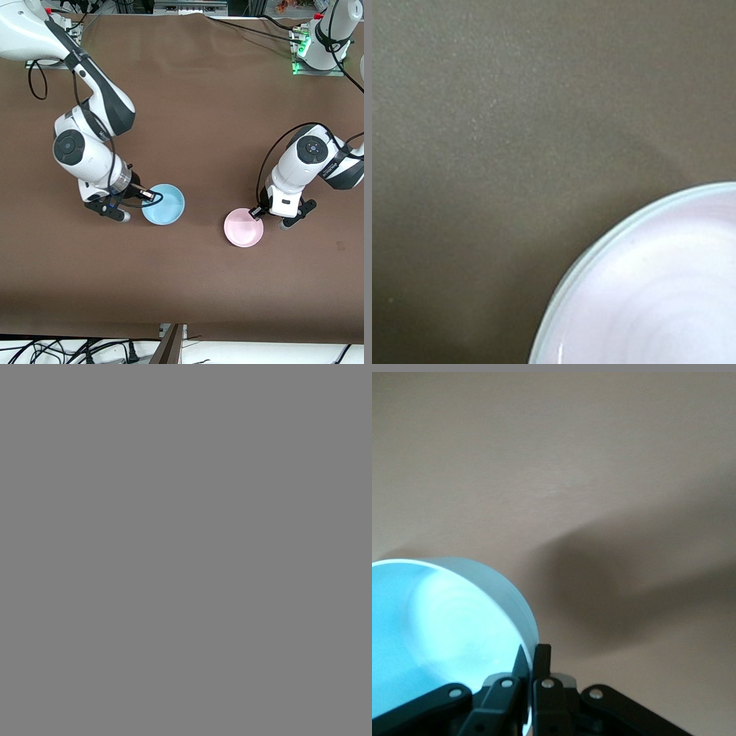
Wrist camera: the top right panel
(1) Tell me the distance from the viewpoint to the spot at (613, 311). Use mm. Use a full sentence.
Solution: From the viewpoint of this photo, the spot at (613, 311) is 196 mm away.
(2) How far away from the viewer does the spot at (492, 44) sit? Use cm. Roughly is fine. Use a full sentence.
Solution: From where the picture was taken, the spot at (492, 44) is about 20 cm away.
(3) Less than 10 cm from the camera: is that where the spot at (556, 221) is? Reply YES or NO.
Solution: NO
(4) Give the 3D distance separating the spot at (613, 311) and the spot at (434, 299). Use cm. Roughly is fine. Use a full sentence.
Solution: The spot at (613, 311) and the spot at (434, 299) sit about 6 cm from each other.
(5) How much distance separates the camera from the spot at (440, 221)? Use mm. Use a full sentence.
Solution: The estimated depth of the spot at (440, 221) from the camera is 197 mm.
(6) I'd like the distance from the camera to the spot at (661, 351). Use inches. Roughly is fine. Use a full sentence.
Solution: In camera coordinates, the spot at (661, 351) has a depth of 8 in.
